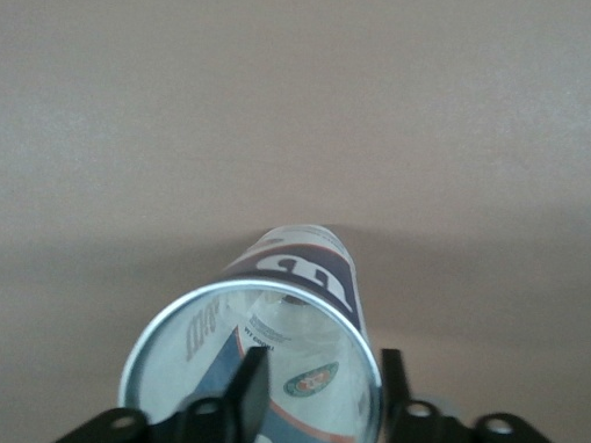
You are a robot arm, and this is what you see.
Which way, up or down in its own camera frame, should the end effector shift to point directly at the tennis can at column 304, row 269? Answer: Up.
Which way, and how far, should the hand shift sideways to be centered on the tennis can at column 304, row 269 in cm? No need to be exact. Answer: My estimate is 1 centimeter left.
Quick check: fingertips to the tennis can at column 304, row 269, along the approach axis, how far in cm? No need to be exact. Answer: 3 centimeters in the pointing direction.
